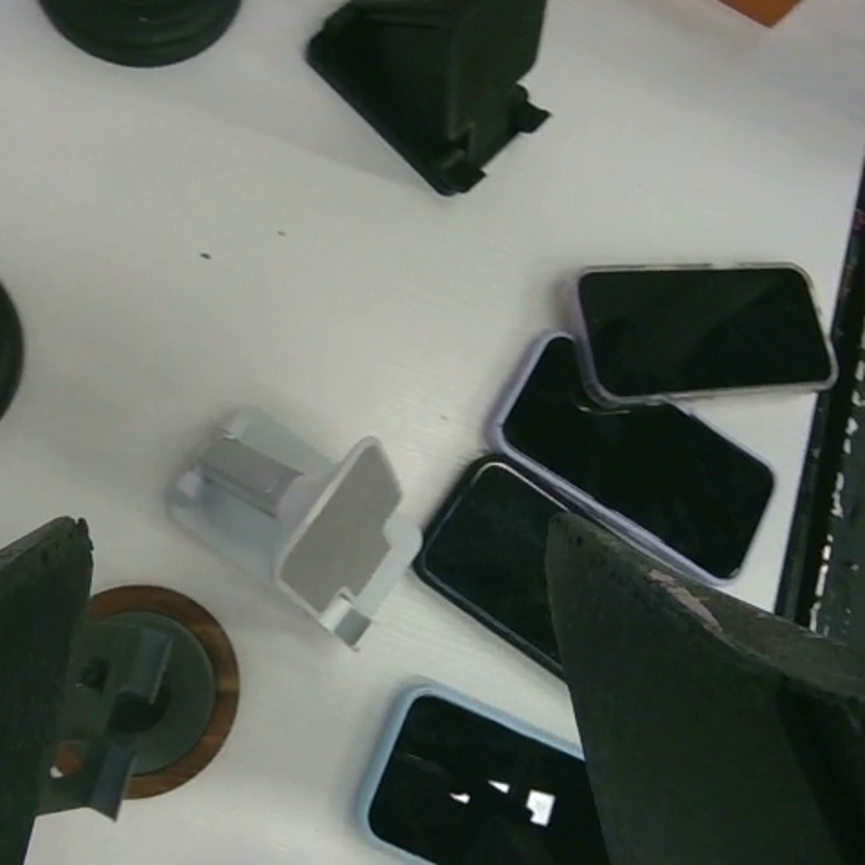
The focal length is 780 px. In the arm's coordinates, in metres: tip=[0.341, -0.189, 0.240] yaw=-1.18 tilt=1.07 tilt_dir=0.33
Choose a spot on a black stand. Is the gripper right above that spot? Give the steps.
Black stand: at (422, 62)
Going straight down, the gripper lands at: (280, 552)
Error right in the picture ≈ 0.081 m
Error up in the picture ≈ 0.267 m
Picture right, in the arm's axes = (cos(yaw), sin(yaw)) = (cos(-1.18), sin(-1.18)) = (0.381, -0.925)
Picture up, in the arm's axes = (-sin(yaw), cos(yaw)) = (0.925, 0.381)
Move = error right × picture right + error up × picture up = 0.081 × (0.381, -0.925) + 0.267 × (0.925, 0.381) = (0.278, 0.027) m
Target = tip + move = (0.341, -0.189) + (0.278, 0.027) = (0.619, -0.162) m
Length of the move = √(0.278² + 0.027²) = 0.279 m
Lined up (within 0.02 m)? 0.279 ≥ 0.02, so no
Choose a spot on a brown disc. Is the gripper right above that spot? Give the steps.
Brown disc: at (130, 599)
Going straight down, the gripper lands at: (280, 552)
Error right in the picture ≈ -0.064 m
Error up in the picture ≈ -0.018 m
Picture right, in the arm's axes = (cos(yaw), sin(yaw)) = (cos(-1.18), sin(-1.18)) = (0.381, -0.925)
Picture up, in the arm's axes = (-sin(yaw), cos(yaw)) = (0.925, 0.381)
Move = error right × picture right + error up × picture up = -0.064 × (0.381, -0.925) + (-0.018) × (0.925, 0.381) = (-0.041, 0.052) m
Target = tip + move = (0.341, -0.189) + (-0.041, 0.052) = (0.300, -0.137) m
Length of the move = √((-0.041)² + 0.052²) = 0.066 m
Lined up (within 0.02 m)? 0.066 ≥ 0.02, so no
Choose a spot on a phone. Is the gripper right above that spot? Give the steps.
Phone: at (671, 485)
Going straight down, the gripper lands at: (280, 552)
Error right in the picture ≈ 0.208 m
Error up in the picture ≈ 0.037 m
Picture right, in the arm's axes = (cos(yaw), sin(yaw)) = (cos(-1.18), sin(-1.18)) = (0.381, -0.925)
Picture up, in the arm's axes = (-sin(yaw), cos(yaw)) = (0.925, 0.381)
Move = error right × picture right + error up × picture up = 0.208 × (0.381, -0.925) + 0.037 × (0.925, 0.381) = (0.113, -0.178) m
Target = tip + move = (0.341, -0.189) + (0.113, -0.178) = (0.454, -0.367) m
Length of the move = √(0.113² + (-0.178)²) = 0.211 m
Lined up (within 0.02 m)? 0.211 ≥ 0.02, so no
